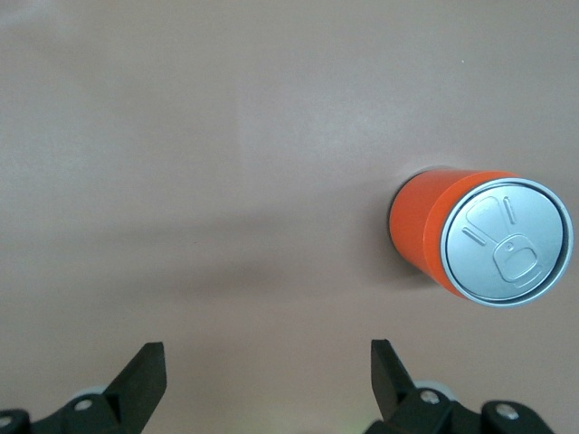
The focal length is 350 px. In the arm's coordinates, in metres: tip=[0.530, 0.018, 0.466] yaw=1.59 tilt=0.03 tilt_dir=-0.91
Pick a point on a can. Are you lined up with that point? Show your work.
Can: pixel (487, 232)
Spot straight below the gripper: (289, 216)
Offset right in the picture ≈ 0.250 m
Offset up in the picture ≈ 0.003 m
Picture right, in the arm's axes = (cos(yaw), sin(yaw)) = (cos(1.59), sin(1.59)) = (-0.019, 1.000)
Picture up, in the arm's axes = (-sin(yaw), cos(yaw)) = (-1.000, -0.019)
Move = offset right × picture right + offset up × picture up = 0.250 × (-0.019, 1.000) + 0.003 × (-1.000, -0.019) = (-0.008, 0.250) m
New position = tip + move = (0.530, 0.018) + (-0.008, 0.250) = (0.522, 0.268) m
Length of the move = √((-0.008)² + 0.250²) = 0.250 m
Lined up (within 0.02 m)? 0.250 ≥ 0.02, so no
